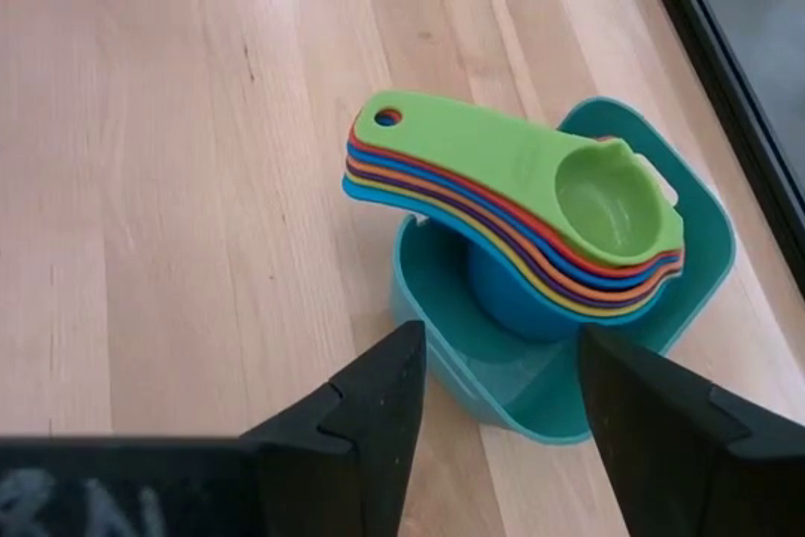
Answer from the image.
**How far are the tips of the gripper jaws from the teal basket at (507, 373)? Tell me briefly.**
Distance is 0.120 m.

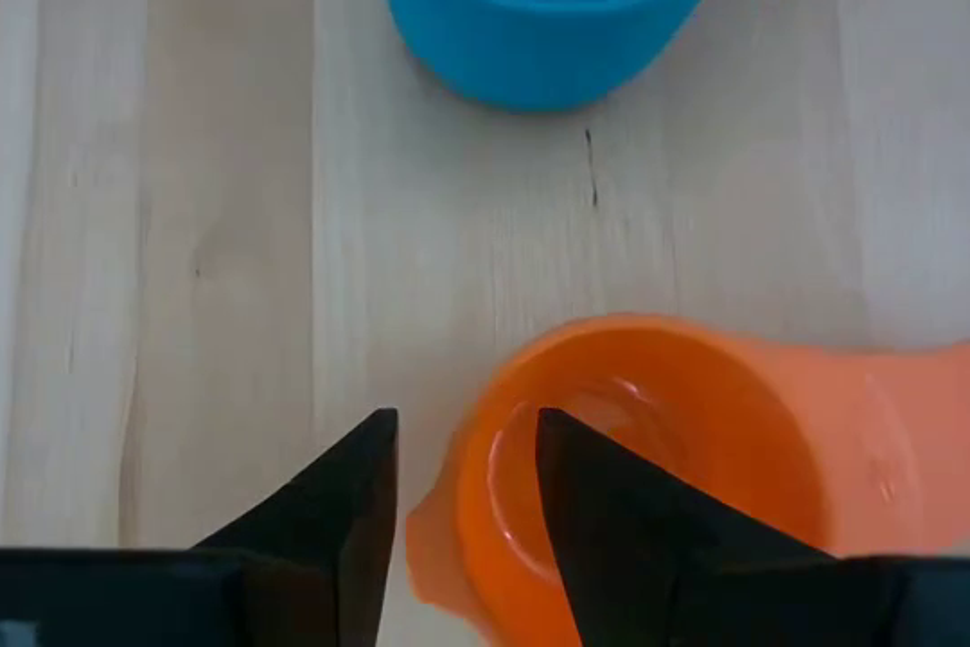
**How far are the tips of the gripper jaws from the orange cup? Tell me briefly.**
Distance is 0.067 m.

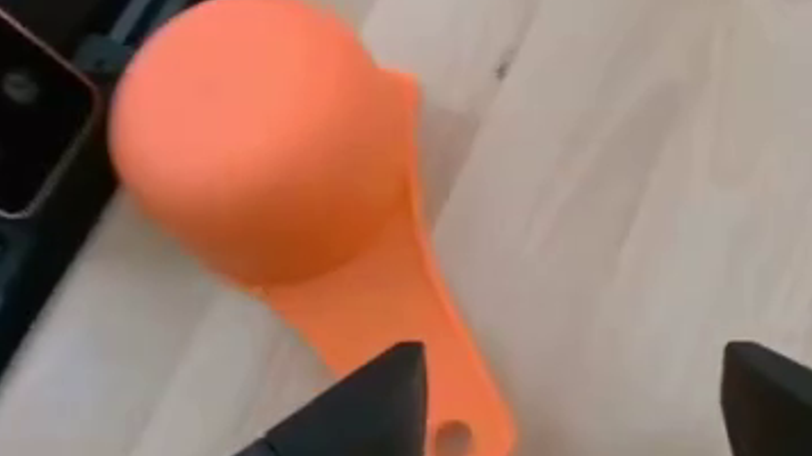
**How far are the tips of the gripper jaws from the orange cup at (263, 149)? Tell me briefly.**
Distance is 0.091 m.

